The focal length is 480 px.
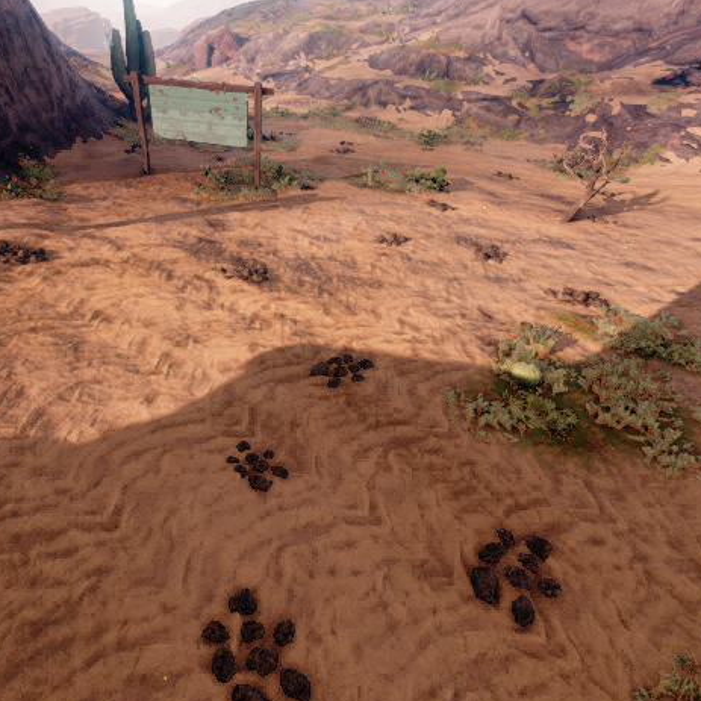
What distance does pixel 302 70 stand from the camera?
31815mm

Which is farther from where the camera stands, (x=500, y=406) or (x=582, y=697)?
(x=500, y=406)

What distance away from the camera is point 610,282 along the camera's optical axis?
878cm

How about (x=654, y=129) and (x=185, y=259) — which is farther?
(x=654, y=129)

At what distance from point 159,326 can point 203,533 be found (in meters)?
3.18

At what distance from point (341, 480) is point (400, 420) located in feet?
3.49

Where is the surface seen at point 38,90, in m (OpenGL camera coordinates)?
(-8.84, 7.36, -13.08)

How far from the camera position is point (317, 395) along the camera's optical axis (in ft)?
16.5

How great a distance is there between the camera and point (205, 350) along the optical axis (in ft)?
18.1

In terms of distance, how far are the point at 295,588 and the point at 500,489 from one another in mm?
2004

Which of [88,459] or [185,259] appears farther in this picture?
[185,259]

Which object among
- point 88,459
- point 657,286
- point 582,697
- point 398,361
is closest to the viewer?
point 582,697

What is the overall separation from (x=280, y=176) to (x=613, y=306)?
8093 millimetres

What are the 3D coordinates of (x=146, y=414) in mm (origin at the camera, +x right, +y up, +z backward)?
(-1957, -606, -4441)

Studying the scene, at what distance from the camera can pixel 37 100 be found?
12880mm

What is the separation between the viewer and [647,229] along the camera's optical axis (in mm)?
11748

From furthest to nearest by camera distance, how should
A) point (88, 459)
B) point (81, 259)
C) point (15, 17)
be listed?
point (15, 17) → point (81, 259) → point (88, 459)

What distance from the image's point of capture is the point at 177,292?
21.9 ft

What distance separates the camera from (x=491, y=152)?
62.9 feet

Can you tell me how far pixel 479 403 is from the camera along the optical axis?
525cm

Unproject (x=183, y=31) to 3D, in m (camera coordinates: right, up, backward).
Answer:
(-21.69, 41.12, -61.44)

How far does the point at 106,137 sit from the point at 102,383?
525 inches

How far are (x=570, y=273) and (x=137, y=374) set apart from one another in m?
7.50
